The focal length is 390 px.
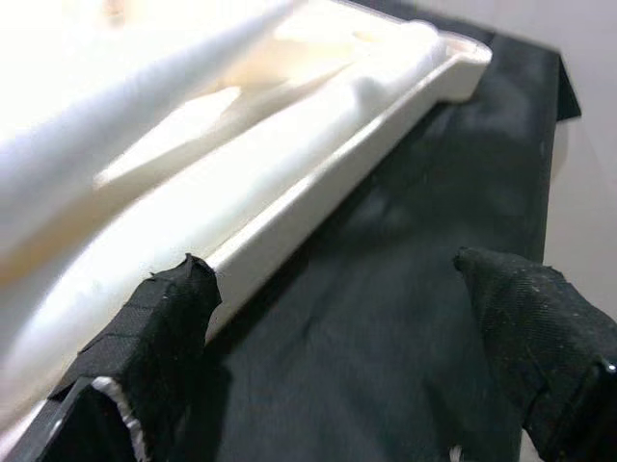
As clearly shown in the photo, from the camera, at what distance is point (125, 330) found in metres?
0.069

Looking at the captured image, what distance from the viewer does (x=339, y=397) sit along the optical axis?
0.460 feet

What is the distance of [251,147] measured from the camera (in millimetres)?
149

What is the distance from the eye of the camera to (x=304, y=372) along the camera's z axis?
14.5 cm

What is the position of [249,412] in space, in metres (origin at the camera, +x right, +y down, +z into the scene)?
(-0.022, 0.060, 0.131)

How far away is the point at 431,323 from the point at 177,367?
0.392ft

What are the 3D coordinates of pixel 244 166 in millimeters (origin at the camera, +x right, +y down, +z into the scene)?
(-25, -24, 142)

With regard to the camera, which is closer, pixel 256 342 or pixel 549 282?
pixel 549 282

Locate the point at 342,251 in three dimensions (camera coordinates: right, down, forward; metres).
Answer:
(0.014, 0.010, 0.193)

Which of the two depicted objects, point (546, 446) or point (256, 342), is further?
point (256, 342)

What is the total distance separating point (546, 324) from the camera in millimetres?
71

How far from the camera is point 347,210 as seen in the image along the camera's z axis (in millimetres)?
215

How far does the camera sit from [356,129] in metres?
0.193

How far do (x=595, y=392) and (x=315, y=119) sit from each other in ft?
0.458

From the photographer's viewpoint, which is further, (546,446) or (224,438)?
(224,438)

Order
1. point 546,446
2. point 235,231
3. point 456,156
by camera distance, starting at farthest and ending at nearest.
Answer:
point 456,156 > point 235,231 > point 546,446

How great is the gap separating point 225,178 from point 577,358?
0.362 feet

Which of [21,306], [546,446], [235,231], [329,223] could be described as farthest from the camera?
[329,223]

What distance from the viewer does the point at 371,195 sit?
22.8 cm

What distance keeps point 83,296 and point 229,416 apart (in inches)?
2.41

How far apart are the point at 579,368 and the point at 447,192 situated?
19.3 centimetres

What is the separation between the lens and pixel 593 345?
0.204 ft
